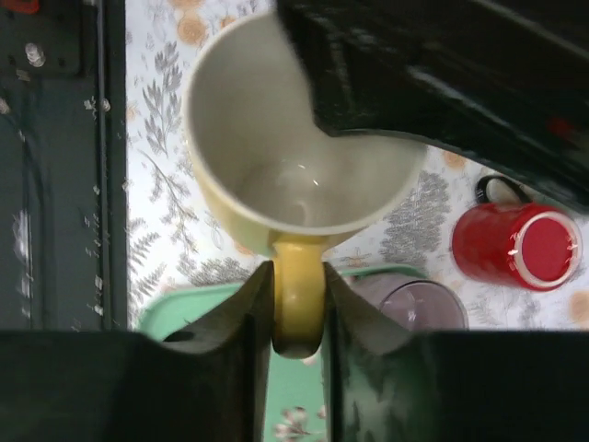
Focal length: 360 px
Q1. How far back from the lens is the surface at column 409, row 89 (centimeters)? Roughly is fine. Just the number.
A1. 10

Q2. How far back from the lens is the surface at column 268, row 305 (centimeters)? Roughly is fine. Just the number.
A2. 12

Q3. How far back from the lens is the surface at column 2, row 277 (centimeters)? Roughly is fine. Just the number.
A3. 32

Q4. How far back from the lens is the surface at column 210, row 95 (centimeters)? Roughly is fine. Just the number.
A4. 13

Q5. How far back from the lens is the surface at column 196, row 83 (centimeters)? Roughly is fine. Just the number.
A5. 12

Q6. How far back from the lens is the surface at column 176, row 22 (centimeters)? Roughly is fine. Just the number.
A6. 35

